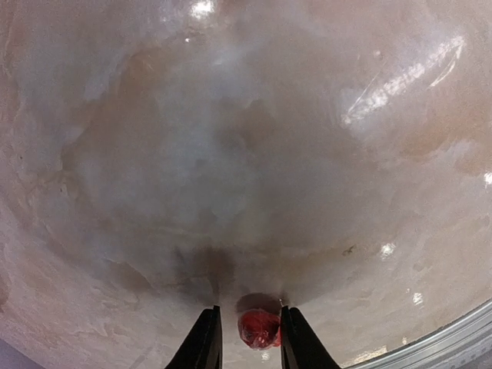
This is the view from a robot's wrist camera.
(1) Does a push to the right in the image carry the red earbud at pixel (259, 328) toward or away from the metal rail at pixel (461, 330)?
[A] away from
[B] toward
Solution: B
(2) To drag the metal rail at pixel (461, 330) toward the middle of the image, which side of it do you hold, left or right?
[A] right
[B] left
Solution: B
